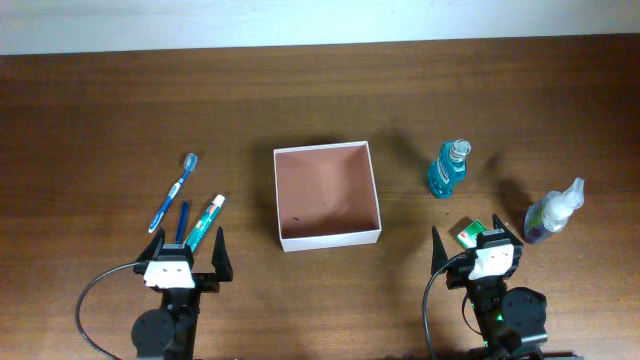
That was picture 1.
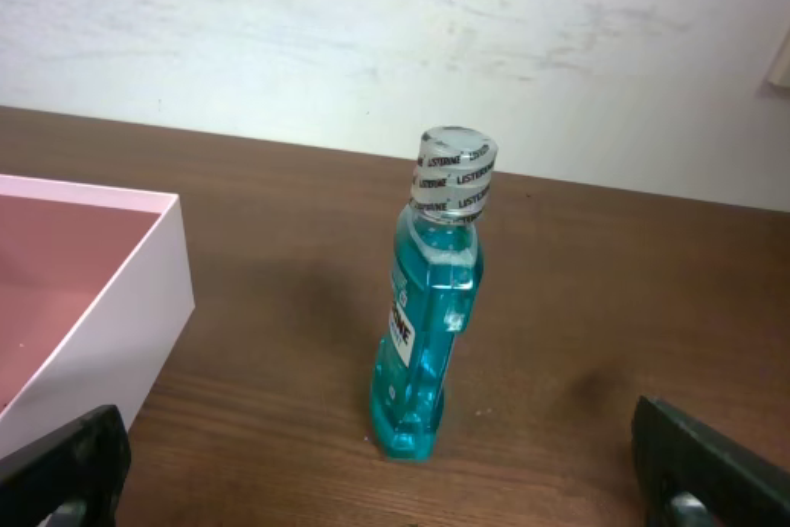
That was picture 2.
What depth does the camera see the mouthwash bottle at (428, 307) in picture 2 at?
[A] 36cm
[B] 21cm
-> [B] 21cm
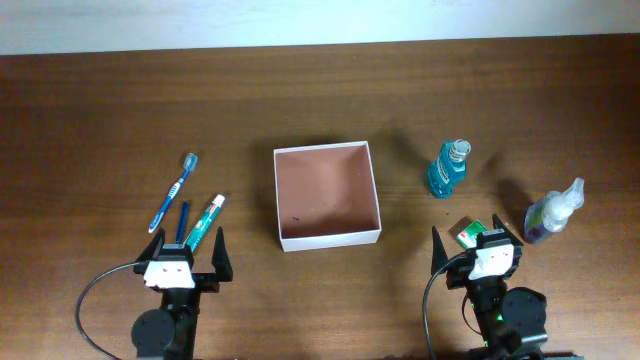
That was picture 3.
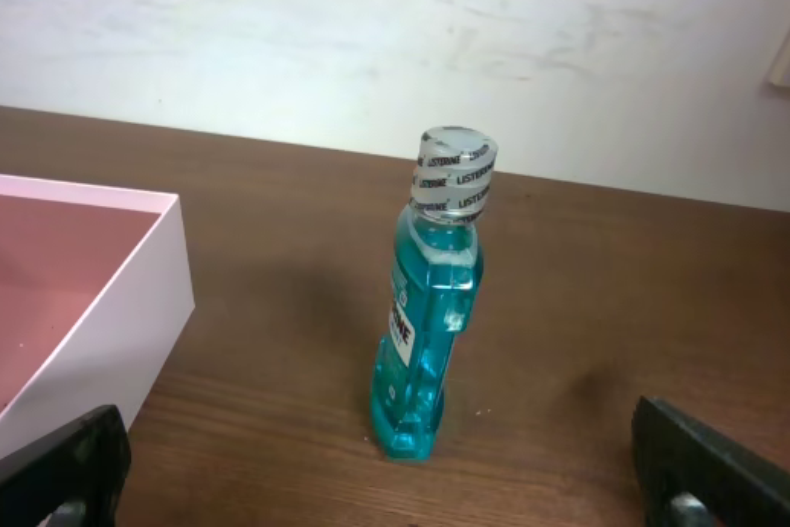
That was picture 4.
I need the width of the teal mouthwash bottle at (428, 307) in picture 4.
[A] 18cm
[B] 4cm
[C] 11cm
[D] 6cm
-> [B] 4cm
